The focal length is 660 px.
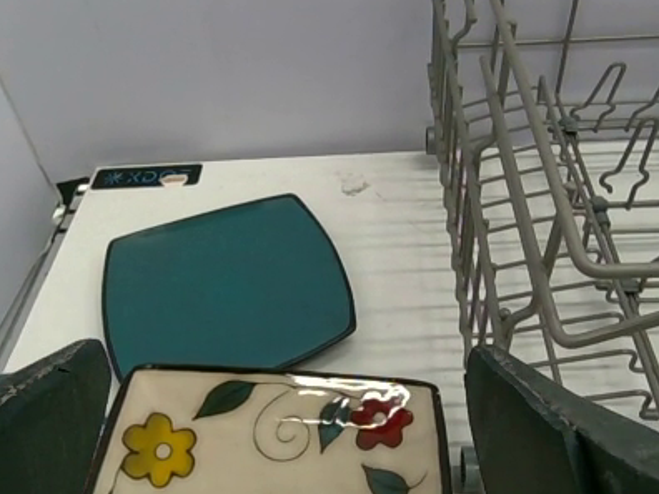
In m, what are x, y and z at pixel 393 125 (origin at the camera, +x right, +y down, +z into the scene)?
(0.061, -0.116, 0.639)

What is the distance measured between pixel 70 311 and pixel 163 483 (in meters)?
0.200

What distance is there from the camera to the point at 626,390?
41.9 centimetres

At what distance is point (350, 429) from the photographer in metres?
0.401

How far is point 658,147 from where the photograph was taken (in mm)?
600

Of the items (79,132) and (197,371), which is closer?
(197,371)

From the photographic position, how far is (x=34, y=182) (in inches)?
25.42

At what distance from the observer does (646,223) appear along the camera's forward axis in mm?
528

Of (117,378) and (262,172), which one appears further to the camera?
(262,172)

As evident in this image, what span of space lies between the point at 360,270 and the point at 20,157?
0.353m

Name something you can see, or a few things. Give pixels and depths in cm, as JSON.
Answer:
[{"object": "teal square plate", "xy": [228, 283], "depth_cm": 50.7}]

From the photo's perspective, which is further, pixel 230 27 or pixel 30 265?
pixel 30 265

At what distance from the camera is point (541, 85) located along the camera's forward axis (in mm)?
593

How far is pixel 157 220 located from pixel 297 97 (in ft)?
0.568

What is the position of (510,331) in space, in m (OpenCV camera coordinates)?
(0.076, 0.036, 0.277)

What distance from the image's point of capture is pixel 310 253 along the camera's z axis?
52.2cm

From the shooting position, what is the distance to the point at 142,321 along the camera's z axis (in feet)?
1.579

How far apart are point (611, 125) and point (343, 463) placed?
410 millimetres
